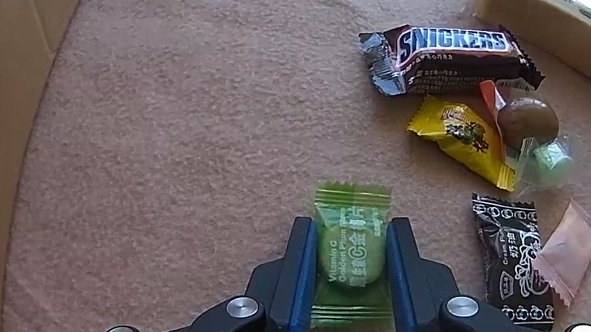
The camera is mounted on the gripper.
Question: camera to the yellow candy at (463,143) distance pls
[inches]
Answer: About 5.7 in.

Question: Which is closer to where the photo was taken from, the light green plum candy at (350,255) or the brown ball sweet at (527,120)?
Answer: That's the light green plum candy.

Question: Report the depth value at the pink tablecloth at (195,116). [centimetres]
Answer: I'd say 14.2 cm.

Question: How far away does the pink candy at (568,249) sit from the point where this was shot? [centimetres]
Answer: That's 12.4 cm.

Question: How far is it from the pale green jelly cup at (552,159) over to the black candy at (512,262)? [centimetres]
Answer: Roughly 4.5 cm in a straight line.

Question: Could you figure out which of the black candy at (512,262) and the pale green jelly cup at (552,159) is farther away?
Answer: The pale green jelly cup.

